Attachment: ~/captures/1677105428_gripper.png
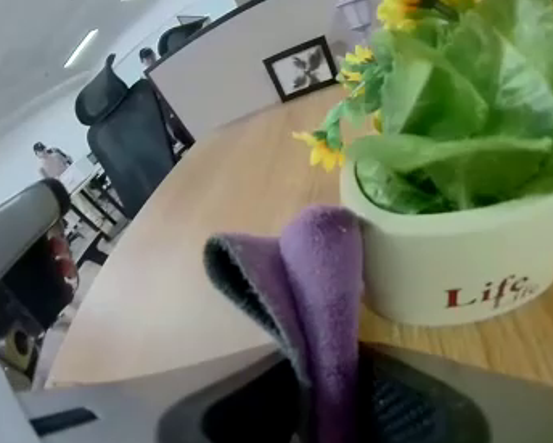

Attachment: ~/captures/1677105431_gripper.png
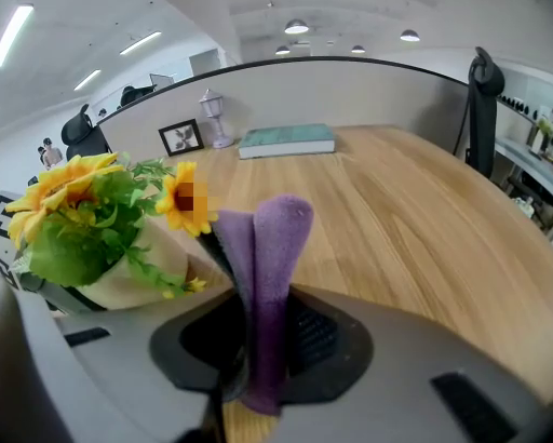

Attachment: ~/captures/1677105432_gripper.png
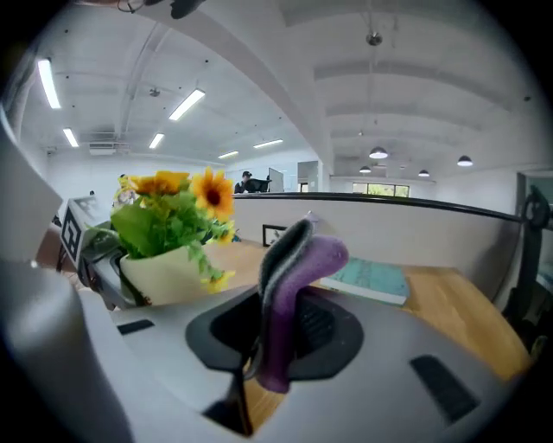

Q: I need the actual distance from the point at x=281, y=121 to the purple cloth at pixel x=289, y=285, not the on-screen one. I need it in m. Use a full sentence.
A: distance from the point at x=281, y=121 to the purple cloth at pixel x=289, y=285 is roughly 4.724 meters
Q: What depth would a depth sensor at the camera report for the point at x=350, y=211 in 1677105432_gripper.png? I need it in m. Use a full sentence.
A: Measured from the camera, the point at x=350, y=211 in 1677105432_gripper.png is 0.457 meters away.
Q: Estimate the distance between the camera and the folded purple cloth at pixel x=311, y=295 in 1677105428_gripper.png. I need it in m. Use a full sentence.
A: The estimated depth of the folded purple cloth at pixel x=311, y=295 in 1677105428_gripper.png from the camera is 0.086 meters.
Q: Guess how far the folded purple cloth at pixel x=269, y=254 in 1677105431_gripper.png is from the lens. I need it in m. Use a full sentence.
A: The folded purple cloth at pixel x=269, y=254 in 1677105431_gripper.png is at a depth of 0.091 meters.
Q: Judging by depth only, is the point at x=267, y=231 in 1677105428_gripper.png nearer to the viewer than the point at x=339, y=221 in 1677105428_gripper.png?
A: Nope
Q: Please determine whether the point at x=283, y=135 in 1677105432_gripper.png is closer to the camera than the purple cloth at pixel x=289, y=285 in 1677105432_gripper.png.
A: Nope
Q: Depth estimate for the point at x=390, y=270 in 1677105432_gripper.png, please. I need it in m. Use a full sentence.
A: The point at x=390, y=270 in 1677105432_gripper.png lies at roughly 0.319 meters from the camera.
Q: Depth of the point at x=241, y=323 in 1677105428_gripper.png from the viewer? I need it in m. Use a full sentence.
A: Along the camera's viewing axis, the point at x=241, y=323 in 1677105428_gripper.png is 0.178 meters out.
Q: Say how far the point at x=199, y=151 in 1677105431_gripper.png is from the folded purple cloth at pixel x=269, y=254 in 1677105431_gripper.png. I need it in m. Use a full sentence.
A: The distance of the point at x=199, y=151 in 1677105431_gripper.png from the folded purple cloth at pixel x=269, y=254 in 1677105431_gripper.png is about 0.546 meters.
